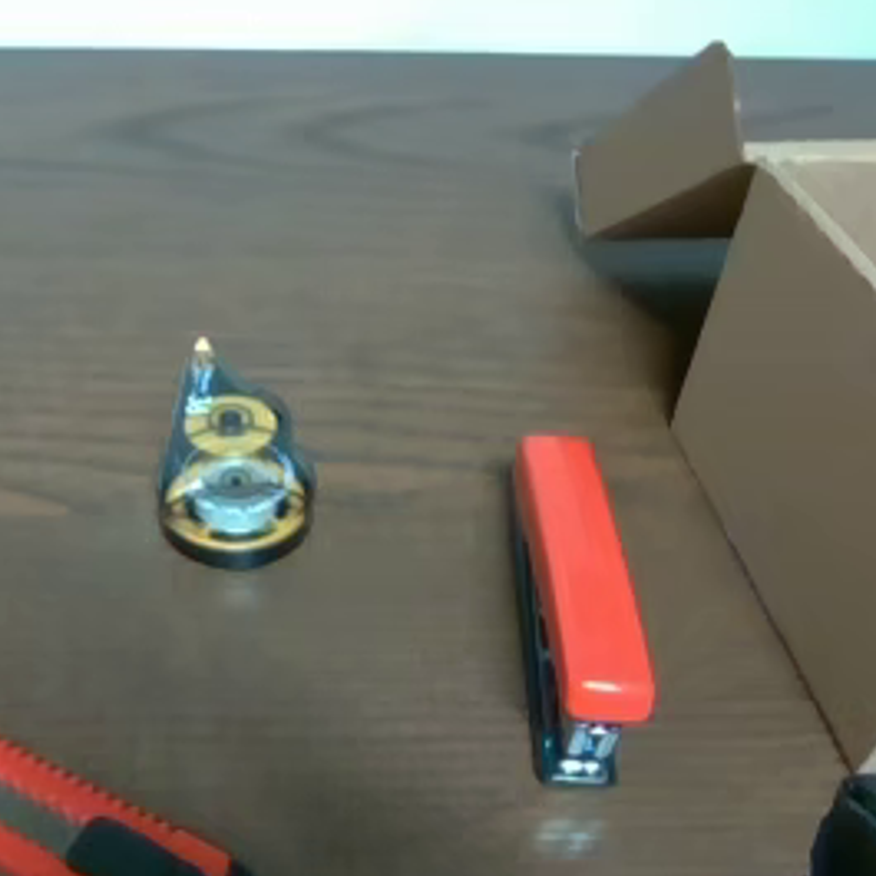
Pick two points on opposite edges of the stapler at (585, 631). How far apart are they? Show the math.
True span ≈ 9.5 cm
Edge pixels: (567, 437), (600, 786)
Span in the image = √((600 - 567)² + (786 - 437)²) = 351 px
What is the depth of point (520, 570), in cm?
30.8
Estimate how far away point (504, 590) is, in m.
0.305
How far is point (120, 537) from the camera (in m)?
0.313
